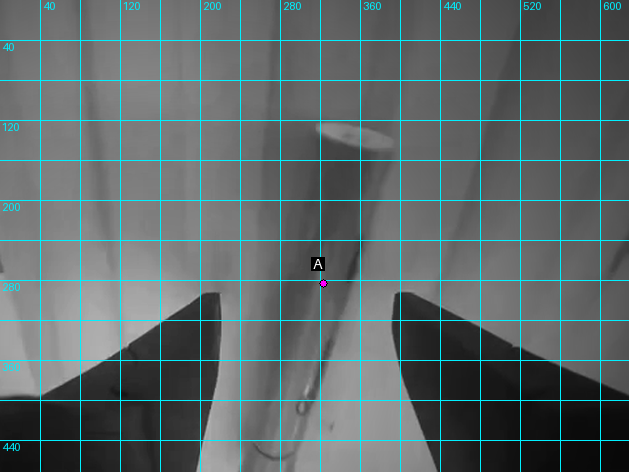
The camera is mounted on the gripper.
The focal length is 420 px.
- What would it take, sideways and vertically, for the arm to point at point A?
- Right: 0.2 cm and up: 1.2 cm
